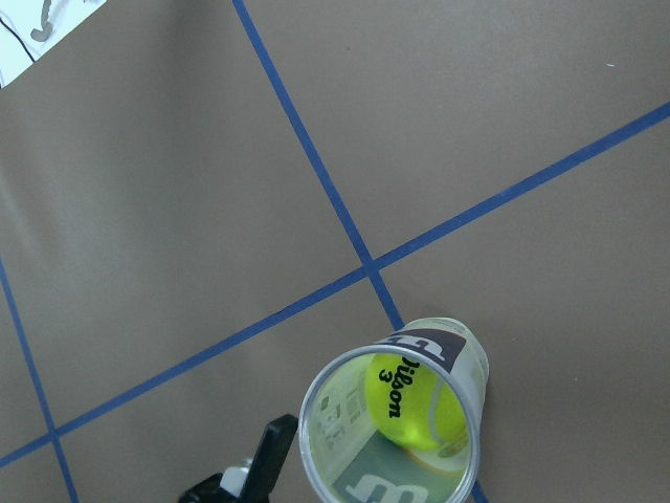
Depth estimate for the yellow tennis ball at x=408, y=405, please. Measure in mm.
266 mm.
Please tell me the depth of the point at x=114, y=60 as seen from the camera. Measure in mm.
About 527 mm from the camera.
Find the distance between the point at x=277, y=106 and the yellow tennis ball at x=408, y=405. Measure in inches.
It comes to 12.2 in.
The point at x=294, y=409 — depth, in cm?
43.7 cm.
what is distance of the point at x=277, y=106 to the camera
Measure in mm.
It's about 459 mm away.
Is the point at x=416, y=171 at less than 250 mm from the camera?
No
